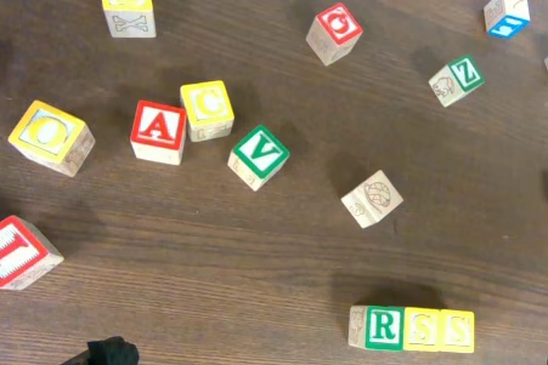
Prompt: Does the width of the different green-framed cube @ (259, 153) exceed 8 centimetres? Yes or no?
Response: no

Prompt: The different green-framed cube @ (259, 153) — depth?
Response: It's roughly 27.4 centimetres from the lens.

